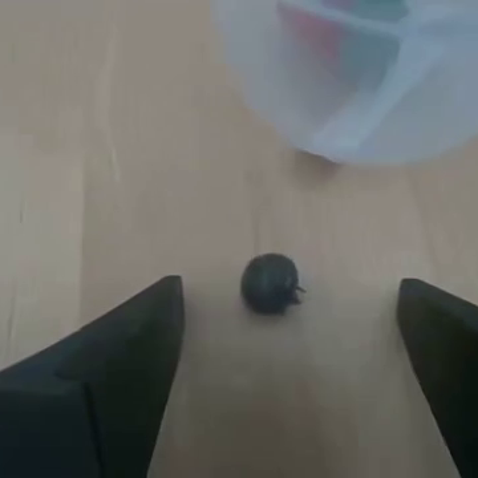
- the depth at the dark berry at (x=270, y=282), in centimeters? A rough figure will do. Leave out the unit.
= 11
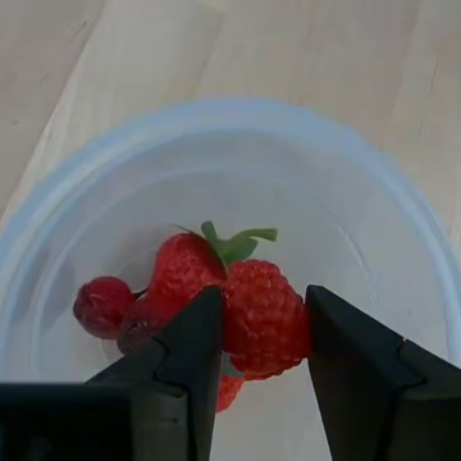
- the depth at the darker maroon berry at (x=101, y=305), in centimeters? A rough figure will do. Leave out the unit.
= 13
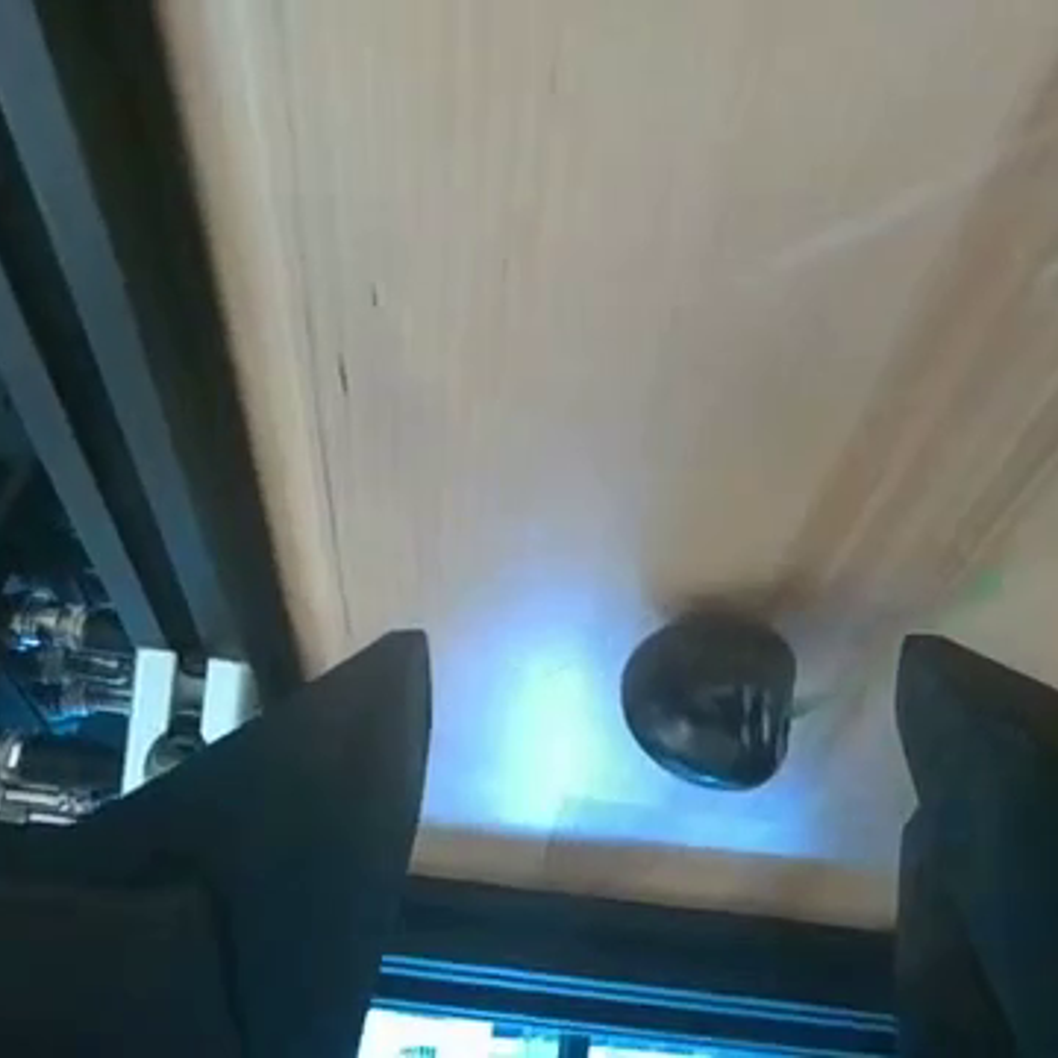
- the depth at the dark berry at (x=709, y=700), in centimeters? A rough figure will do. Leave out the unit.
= 12
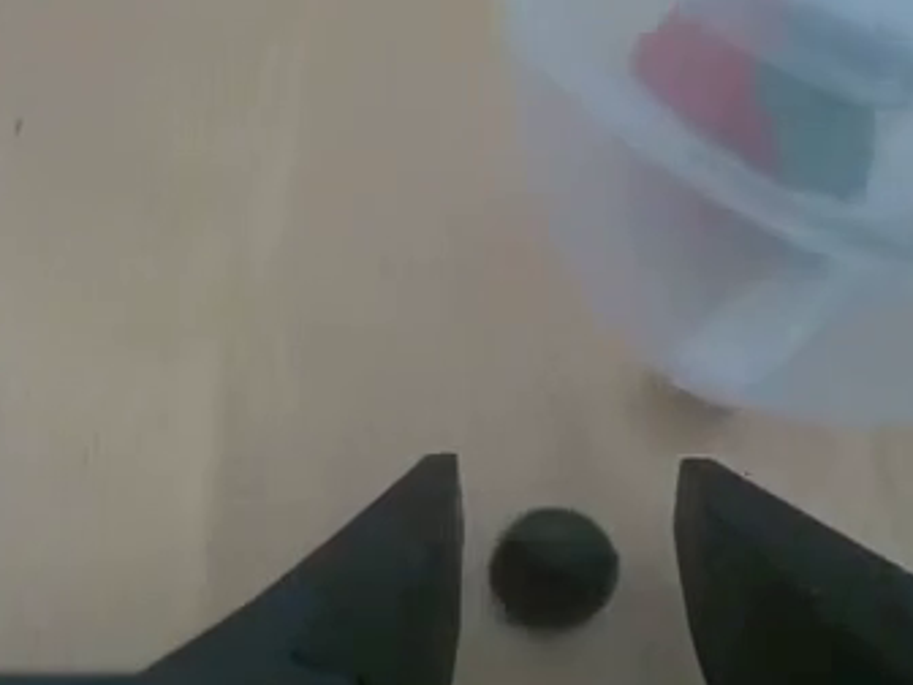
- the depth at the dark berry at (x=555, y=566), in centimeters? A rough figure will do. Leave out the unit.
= 12
